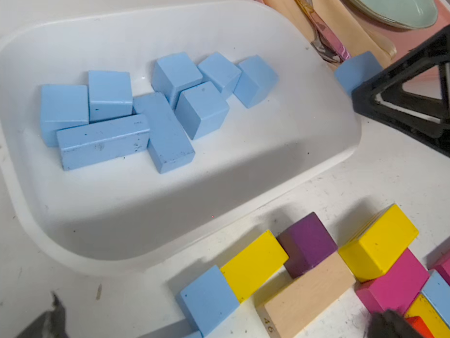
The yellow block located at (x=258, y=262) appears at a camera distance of 22.7 cm.
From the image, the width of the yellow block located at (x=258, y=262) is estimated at 2.5 cm.
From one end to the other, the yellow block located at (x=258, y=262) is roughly 4.7 cm.
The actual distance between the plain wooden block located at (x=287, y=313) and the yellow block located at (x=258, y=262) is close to 3.4 cm.
